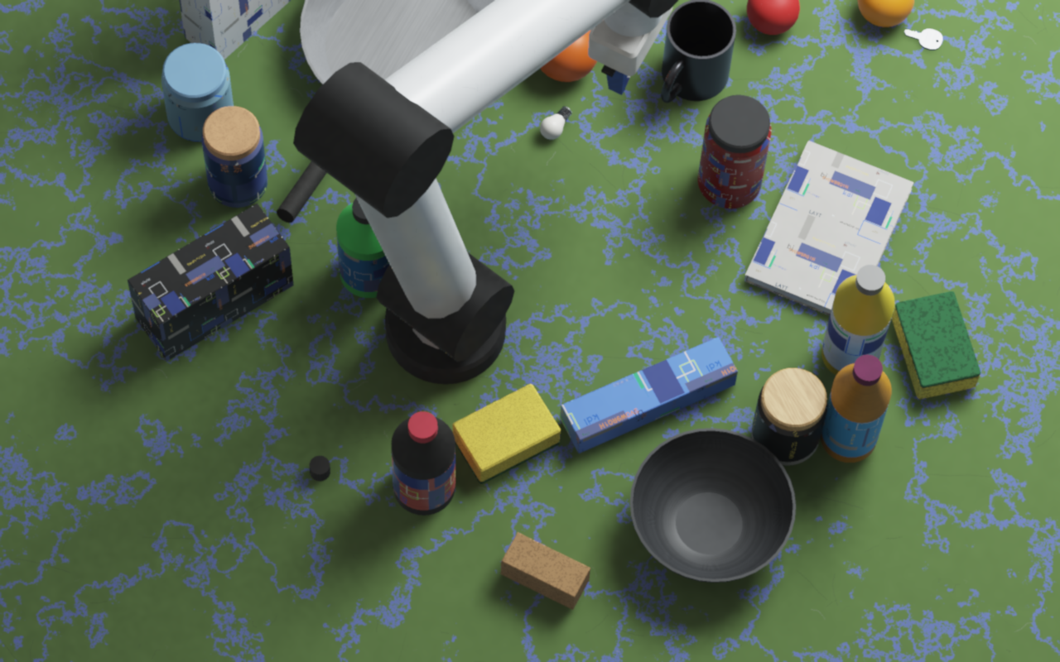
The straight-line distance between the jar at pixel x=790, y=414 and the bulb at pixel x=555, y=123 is 1.5 feet.
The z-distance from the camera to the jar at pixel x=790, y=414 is 10.8 feet.
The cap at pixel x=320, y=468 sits 11.0 feet from the camera.
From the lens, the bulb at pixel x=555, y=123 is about 11.6 feet away.
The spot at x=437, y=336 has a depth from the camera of 10.9 feet.
